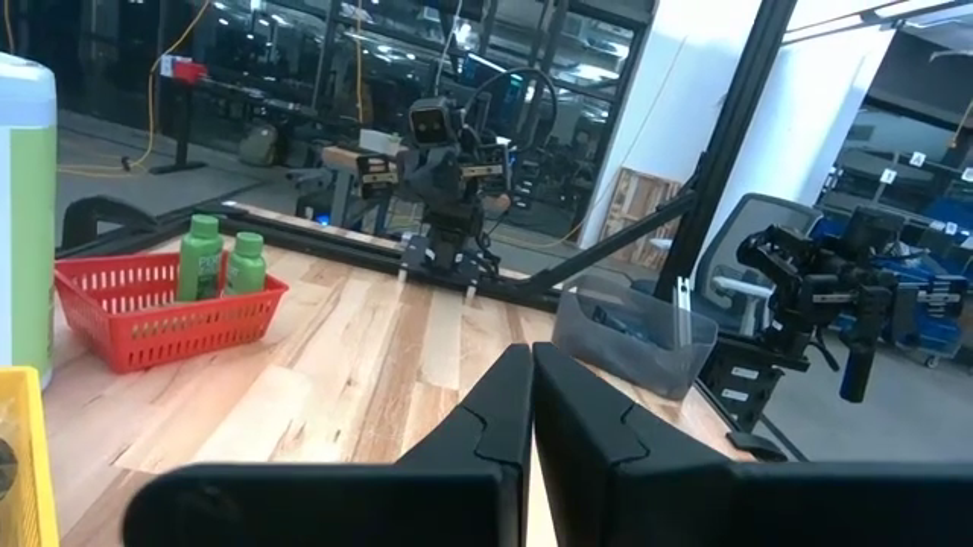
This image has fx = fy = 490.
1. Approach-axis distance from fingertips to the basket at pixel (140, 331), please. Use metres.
Roughly 0.238 metres ahead of the tips.
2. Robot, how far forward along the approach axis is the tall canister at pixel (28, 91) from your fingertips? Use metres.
About 0.188 metres along the axis.
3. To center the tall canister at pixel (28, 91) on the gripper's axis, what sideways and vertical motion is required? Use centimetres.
You'd move 26.4 centimetres left and 6.0 centimetres up.
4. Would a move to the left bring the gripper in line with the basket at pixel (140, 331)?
Yes.
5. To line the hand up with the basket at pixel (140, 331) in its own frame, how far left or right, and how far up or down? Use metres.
Move the gripper 0.278 metres left and 0.110 metres down.
